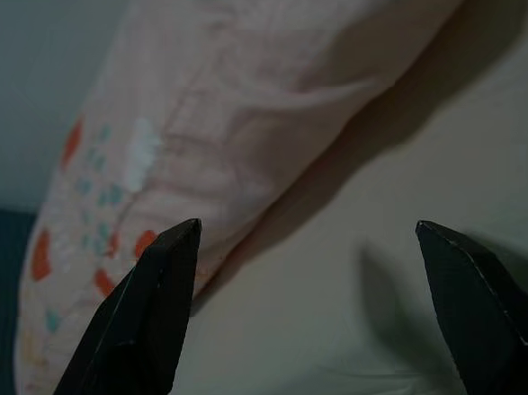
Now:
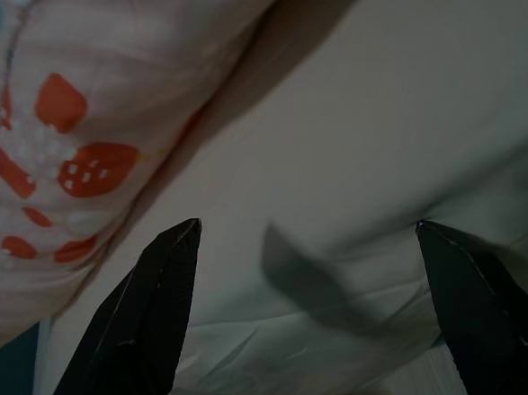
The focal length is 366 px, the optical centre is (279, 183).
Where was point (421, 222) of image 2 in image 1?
on the gripper
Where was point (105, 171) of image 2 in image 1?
moved
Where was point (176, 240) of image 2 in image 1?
on the gripper
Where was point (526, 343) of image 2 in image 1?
on the gripper
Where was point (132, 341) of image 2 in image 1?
on the gripper
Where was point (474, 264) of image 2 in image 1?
on the gripper
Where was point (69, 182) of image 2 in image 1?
moved
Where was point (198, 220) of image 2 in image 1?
on the gripper
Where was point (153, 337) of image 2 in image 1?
on the gripper
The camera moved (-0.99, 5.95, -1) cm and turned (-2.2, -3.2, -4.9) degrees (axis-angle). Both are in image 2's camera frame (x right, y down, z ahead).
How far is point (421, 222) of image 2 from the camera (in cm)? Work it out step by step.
Match in image 1: it moves with the camera, so can't triangulate
Estimated depth ≈ 10.4 cm
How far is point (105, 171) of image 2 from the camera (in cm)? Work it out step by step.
Match in image 1: it moved, so can't triangulate
Estimated depth ≈ 17.0 cm
